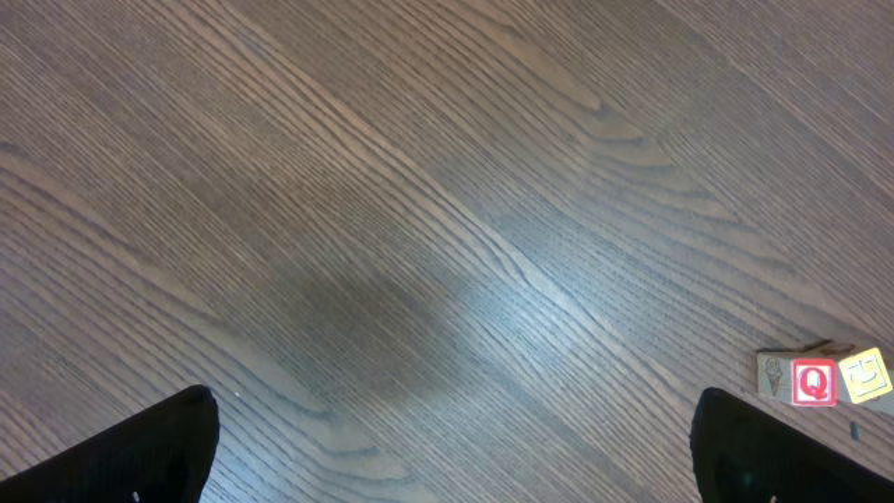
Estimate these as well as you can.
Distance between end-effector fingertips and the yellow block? Approx. 34.0 cm.
